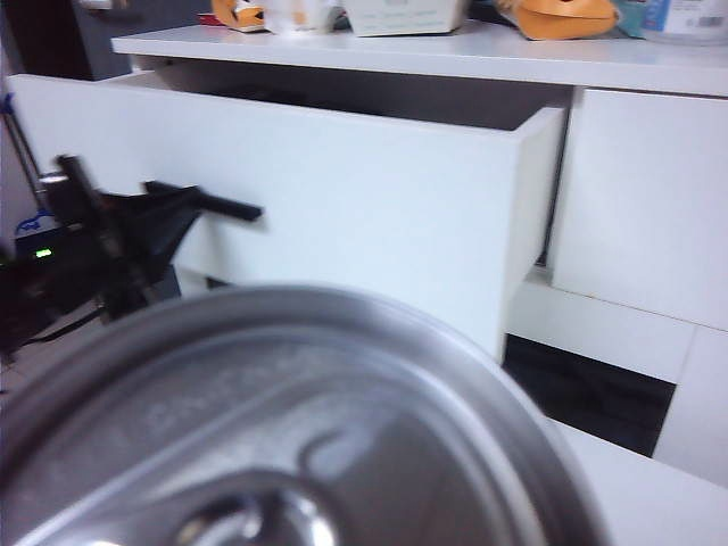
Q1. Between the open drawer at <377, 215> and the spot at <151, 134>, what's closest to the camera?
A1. the open drawer at <377, 215>

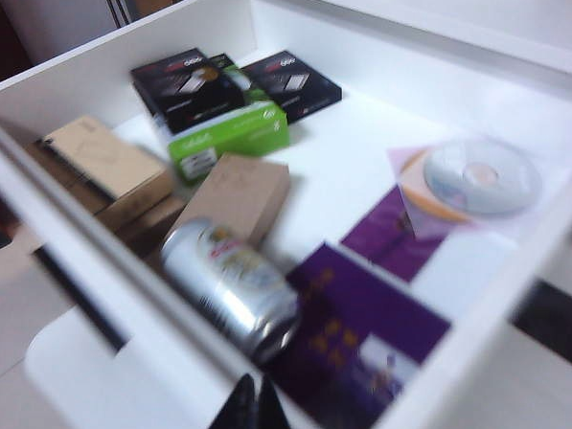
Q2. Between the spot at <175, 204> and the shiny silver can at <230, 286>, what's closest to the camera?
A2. the shiny silver can at <230, 286>

